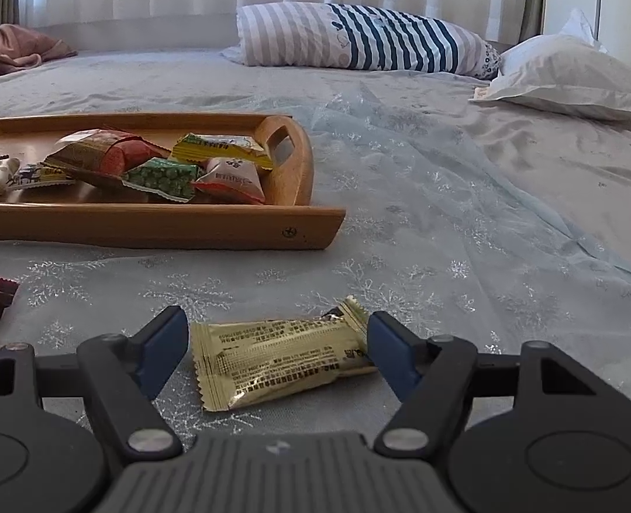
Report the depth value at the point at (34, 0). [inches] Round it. 52 inches
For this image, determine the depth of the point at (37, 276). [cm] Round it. 19 centimeters
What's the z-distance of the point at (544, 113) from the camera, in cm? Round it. 84 centimeters
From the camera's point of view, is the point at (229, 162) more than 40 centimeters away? no
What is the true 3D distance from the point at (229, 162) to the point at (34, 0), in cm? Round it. 182 centimeters
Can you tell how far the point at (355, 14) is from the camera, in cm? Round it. 132 centimeters
